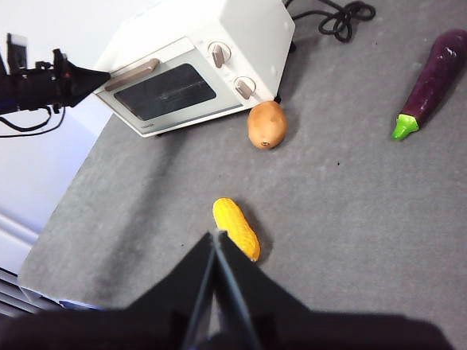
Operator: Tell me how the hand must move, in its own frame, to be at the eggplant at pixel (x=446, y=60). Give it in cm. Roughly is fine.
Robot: 28 centimetres right, 4 centimetres up and 35 centimetres forward.
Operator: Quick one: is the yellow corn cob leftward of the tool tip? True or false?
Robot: False.
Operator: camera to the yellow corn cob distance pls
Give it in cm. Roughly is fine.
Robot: 51 centimetres.
